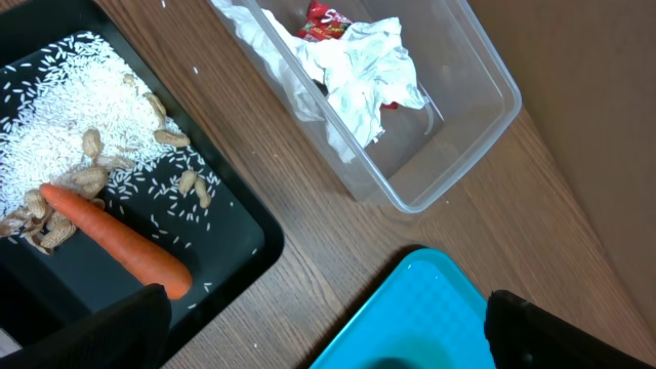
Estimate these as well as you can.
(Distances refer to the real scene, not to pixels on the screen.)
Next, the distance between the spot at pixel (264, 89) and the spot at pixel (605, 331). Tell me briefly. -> My estimate is 59.6 centimeters.
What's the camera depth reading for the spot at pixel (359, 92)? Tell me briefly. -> That's 33.9 centimeters.
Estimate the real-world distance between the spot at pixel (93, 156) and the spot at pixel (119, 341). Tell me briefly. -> Around 25.7 centimeters, point to point.
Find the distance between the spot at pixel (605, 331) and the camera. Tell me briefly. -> It's roughly 49.5 centimeters from the lens.
